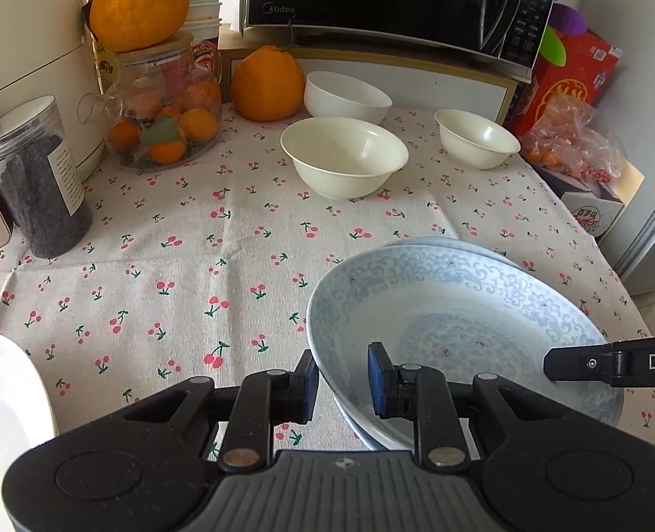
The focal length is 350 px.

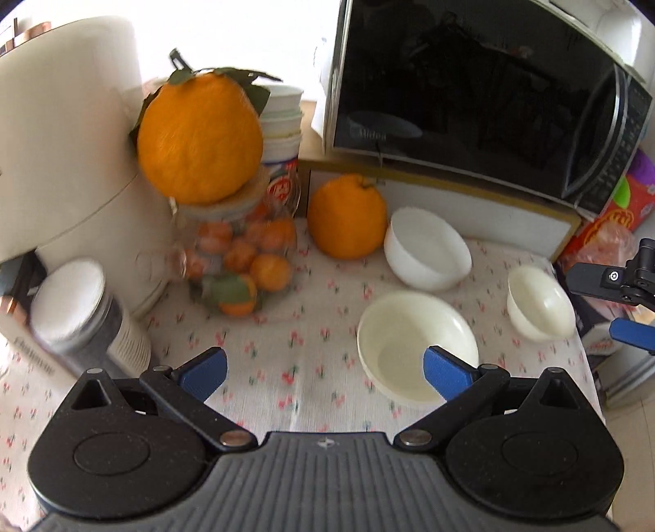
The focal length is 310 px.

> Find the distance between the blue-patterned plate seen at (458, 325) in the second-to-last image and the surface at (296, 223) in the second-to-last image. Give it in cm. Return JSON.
{"result_cm": 15.6}
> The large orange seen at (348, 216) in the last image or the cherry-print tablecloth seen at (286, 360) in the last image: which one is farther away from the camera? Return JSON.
{"result": "large orange"}
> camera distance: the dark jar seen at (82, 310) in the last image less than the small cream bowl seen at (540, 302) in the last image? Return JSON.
{"result": true}
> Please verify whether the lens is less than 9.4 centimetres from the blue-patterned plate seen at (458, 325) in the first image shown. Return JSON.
{"result": false}
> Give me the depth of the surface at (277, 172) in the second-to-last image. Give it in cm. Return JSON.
{"result_cm": 33.7}
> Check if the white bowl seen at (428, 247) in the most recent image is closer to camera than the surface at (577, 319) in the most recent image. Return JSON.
{"result": true}
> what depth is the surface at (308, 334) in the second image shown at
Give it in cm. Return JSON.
{"result_cm": 29.7}
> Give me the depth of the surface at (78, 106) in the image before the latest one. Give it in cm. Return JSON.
{"result_cm": 23.3}
